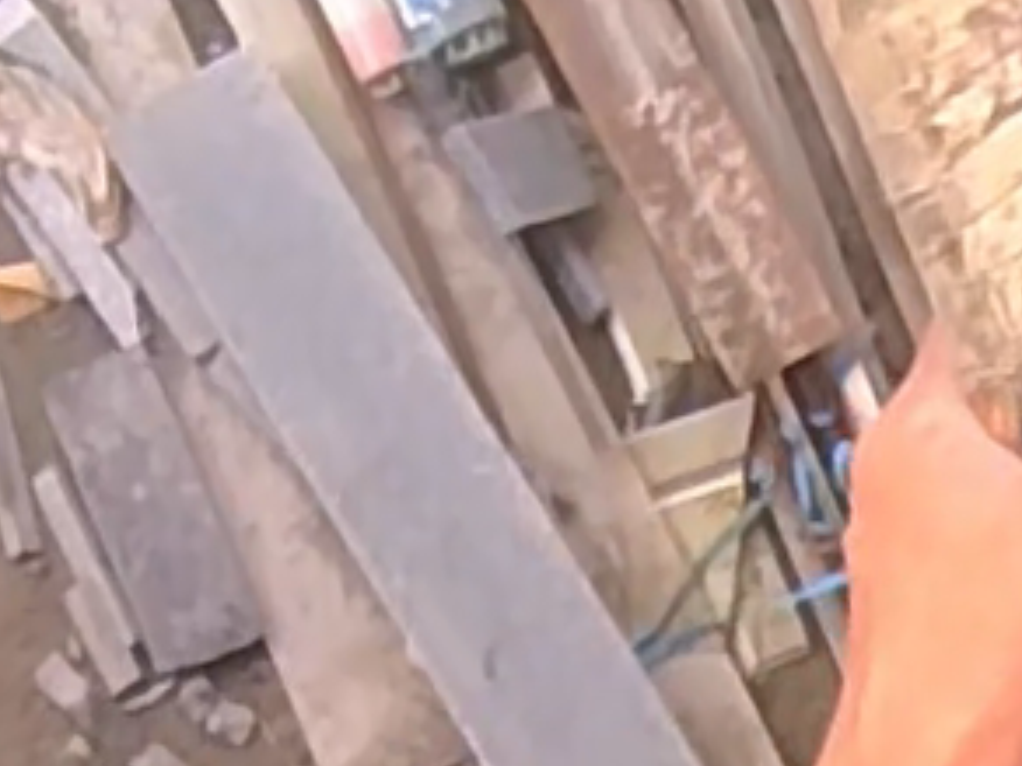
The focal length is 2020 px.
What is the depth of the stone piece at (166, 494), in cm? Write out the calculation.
Edge pixels: (89, 360), (218, 662)
True size ~ 17.6 cm
Apparent size = sqrt((218 - 89)**2 + (662 - 360)**2) = 328 px
Depth = focal length * true size / apparent size = 2020 * 17.6 / 328 = 108.4 cm
